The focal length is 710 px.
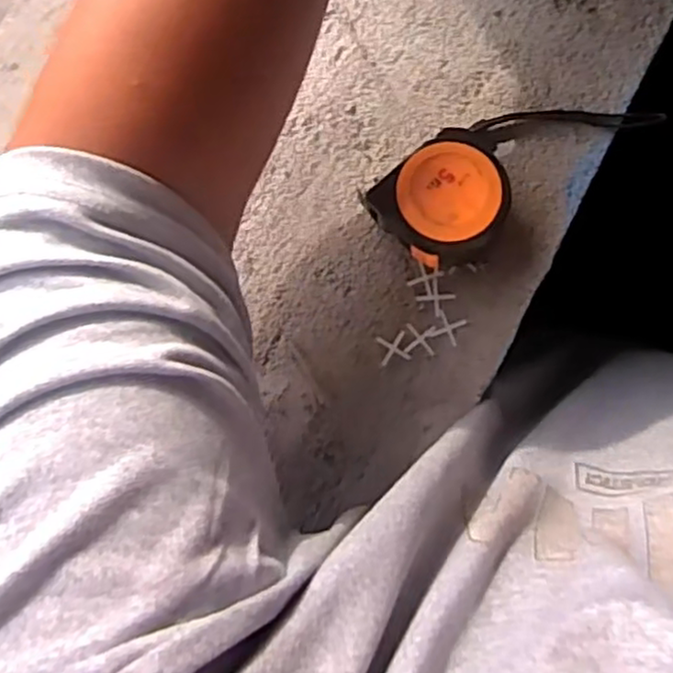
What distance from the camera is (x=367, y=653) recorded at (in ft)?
0.828

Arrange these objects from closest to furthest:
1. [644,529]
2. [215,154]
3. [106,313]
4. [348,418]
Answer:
[106,313]
[215,154]
[644,529]
[348,418]

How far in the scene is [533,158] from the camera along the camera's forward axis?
0.405 metres

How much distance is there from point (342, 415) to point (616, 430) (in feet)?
0.529

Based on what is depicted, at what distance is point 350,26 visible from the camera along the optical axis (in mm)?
429

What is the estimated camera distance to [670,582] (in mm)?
308

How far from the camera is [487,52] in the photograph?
41.4 cm

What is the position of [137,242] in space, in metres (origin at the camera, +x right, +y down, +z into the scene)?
(-0.071, -0.035, 0.266)

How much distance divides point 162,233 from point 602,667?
0.214 metres

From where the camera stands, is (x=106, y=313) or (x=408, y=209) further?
(x=408, y=209)

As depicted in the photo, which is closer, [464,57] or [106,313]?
[106,313]

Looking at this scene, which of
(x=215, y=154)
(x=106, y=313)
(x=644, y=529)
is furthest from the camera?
(x=644, y=529)

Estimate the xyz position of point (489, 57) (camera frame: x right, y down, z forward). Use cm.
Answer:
(9.4, -17.2, 41.4)

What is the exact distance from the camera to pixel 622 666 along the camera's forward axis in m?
0.245

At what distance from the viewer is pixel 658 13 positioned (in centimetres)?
40.3

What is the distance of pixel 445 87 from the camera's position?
416mm

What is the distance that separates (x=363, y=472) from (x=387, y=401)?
0.126 feet

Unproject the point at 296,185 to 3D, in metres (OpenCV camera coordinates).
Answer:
(-0.024, -0.090, 0.419)

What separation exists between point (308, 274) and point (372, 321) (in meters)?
0.046

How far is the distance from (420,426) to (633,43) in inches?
10.48

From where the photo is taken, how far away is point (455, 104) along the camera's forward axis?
41.4 cm

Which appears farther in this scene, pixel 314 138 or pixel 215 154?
pixel 314 138

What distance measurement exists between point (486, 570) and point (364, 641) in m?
0.073
